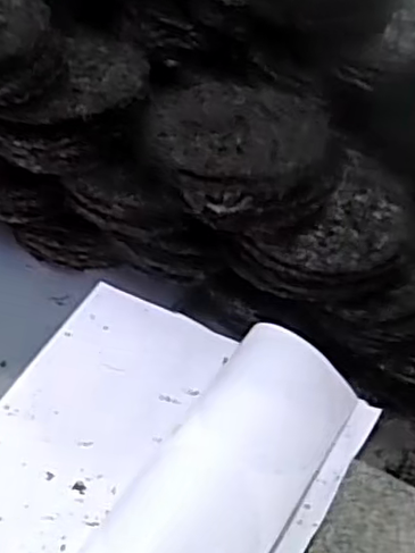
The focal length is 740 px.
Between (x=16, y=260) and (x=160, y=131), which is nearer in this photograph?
(x=160, y=131)

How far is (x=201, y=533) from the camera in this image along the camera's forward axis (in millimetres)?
682

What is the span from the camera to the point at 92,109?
2.678 ft

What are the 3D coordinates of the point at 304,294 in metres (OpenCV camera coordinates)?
(0.103, 0.021, 0.794)

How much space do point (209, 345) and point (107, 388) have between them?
0.436 feet

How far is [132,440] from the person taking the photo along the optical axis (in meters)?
0.785

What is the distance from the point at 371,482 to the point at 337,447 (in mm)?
55

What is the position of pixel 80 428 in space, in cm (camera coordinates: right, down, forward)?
(-14.1, 16.9, 79.6)

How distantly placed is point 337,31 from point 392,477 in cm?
57.1

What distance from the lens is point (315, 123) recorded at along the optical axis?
2.684 ft

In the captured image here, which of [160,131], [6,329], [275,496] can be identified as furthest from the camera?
[6,329]

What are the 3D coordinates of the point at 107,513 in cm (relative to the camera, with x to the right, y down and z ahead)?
(-10.2, 24.2, 72.5)

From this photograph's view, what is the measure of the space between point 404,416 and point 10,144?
547mm

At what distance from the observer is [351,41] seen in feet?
3.238

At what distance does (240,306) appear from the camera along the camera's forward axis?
2.925 ft

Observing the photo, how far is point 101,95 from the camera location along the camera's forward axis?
0.846 meters

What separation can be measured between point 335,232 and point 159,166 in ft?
0.669

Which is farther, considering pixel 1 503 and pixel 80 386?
pixel 80 386

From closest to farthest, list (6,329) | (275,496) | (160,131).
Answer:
(275,496) → (160,131) → (6,329)

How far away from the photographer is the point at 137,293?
94.6 centimetres

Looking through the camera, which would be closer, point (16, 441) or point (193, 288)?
point (16, 441)

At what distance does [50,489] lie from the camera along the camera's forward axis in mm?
745

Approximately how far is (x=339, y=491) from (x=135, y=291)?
36.1 centimetres
